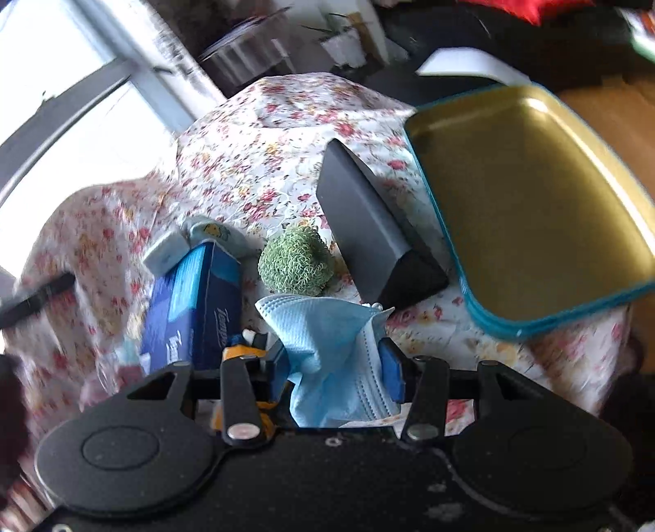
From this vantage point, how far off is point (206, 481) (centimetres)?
4.4
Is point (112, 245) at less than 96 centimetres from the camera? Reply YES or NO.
YES.
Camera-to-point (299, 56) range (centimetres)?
78.6
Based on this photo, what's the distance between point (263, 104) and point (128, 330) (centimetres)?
45.5
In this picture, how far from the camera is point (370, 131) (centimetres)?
35.6
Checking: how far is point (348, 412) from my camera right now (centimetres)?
12.6
